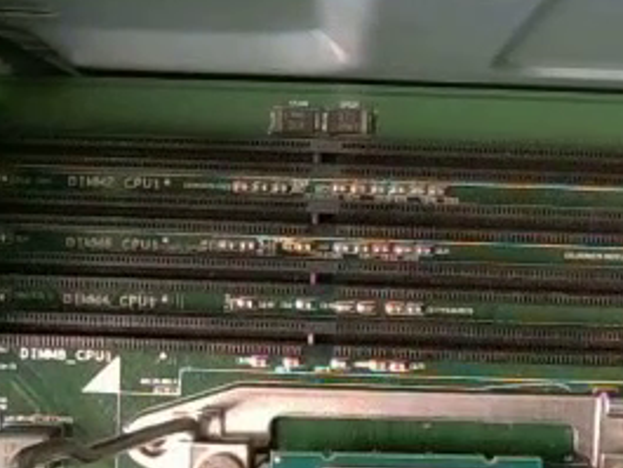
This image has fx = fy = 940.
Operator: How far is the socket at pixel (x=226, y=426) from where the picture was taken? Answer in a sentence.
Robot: The socket at pixel (x=226, y=426) sits 16.3 centimetres from the camera.
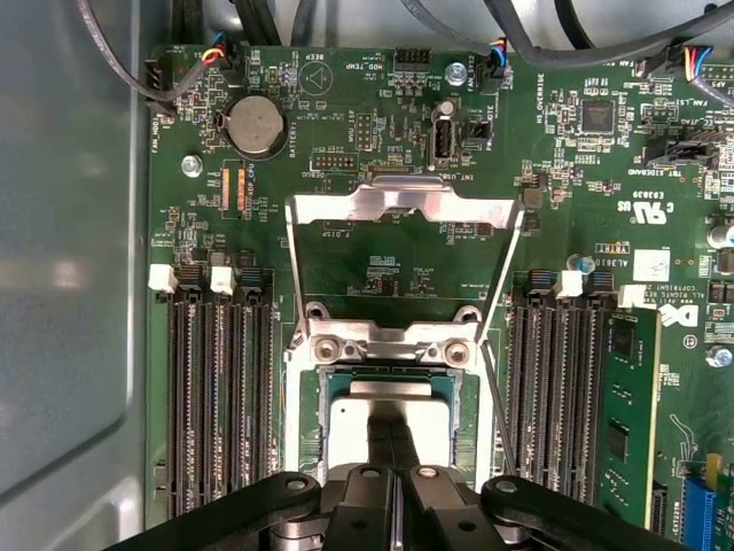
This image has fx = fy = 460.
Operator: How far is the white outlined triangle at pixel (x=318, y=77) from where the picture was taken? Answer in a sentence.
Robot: The white outlined triangle at pixel (x=318, y=77) sits 16.6 centimetres from the camera.
